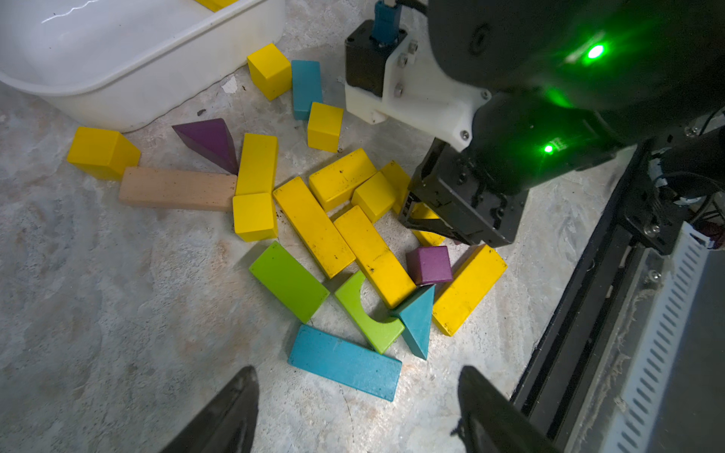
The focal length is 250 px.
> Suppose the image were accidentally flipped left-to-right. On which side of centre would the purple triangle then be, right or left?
right
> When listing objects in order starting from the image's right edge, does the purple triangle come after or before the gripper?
after
